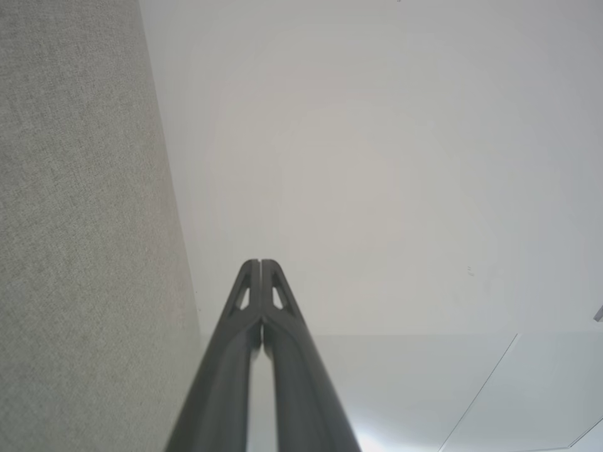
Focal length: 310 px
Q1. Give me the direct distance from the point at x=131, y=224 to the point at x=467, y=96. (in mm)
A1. about 470 millimetres

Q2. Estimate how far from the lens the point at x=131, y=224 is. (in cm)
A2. about 27.4 centimetres

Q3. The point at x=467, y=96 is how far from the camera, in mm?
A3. about 454 millimetres

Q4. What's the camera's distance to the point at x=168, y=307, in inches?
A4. about 14.9 inches

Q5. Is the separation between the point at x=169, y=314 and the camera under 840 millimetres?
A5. yes

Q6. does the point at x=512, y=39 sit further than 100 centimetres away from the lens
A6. no

